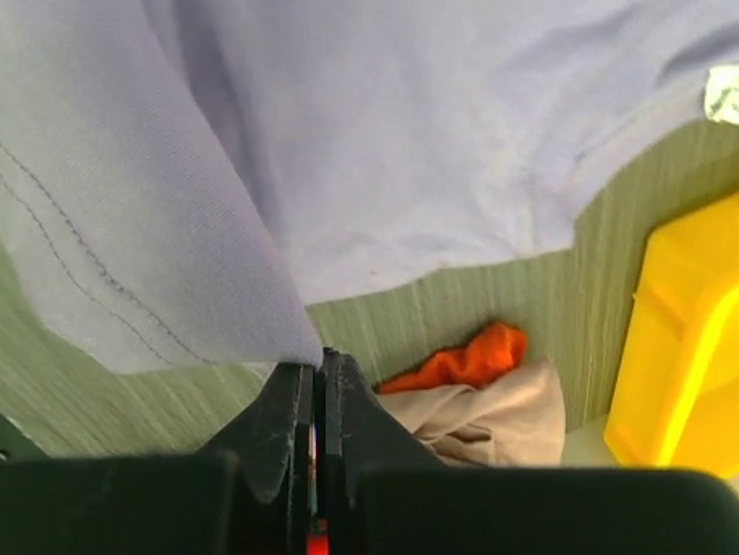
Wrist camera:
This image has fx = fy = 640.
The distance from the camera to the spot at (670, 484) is 3.4 cm.
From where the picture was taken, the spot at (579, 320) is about 37.8 cm away.
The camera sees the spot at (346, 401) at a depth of 10.4 cm.
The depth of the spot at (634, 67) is 26.5 cm.
